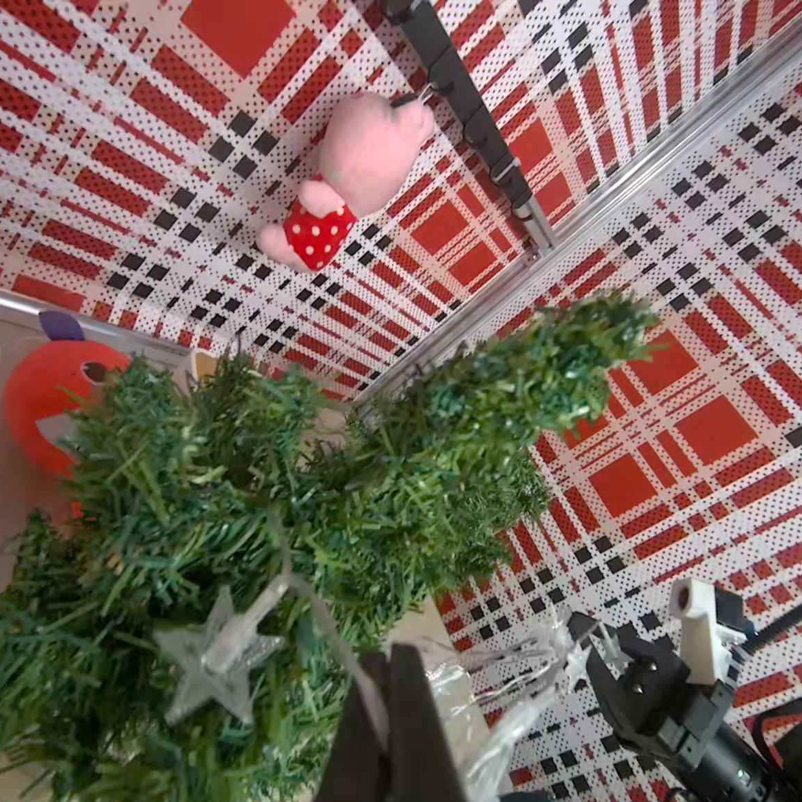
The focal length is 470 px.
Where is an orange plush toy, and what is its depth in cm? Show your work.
Location: (67, 366)
Endpoints: (23, 452), (83, 339)
Span in pixels = sqrt((83 - 23)^2 + (452 - 339)^2) = 128 px
Actual span ≈ 9.7 cm
Depth = focal length * actual span / span in pixels = 470 * 9.7 / 128 = 35.6 cm
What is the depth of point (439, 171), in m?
0.60
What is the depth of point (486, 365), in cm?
14.3
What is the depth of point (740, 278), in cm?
65.8
